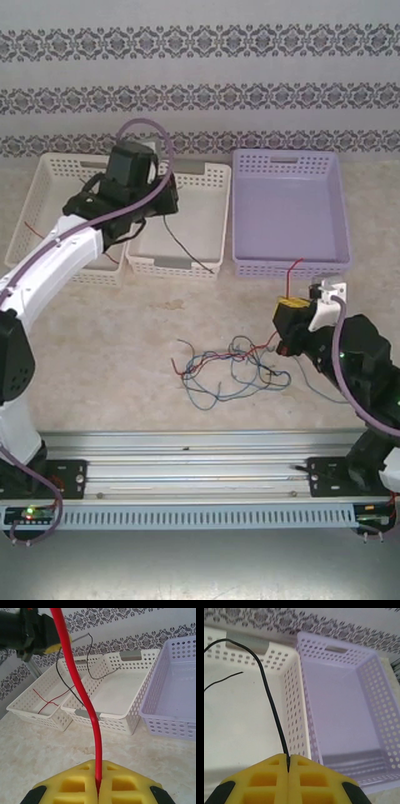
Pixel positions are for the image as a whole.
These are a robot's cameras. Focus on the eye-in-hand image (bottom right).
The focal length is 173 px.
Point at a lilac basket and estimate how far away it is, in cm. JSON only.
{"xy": [386, 712], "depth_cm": 43.6}
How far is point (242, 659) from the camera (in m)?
0.36
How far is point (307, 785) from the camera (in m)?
0.07
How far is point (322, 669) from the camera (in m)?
0.48
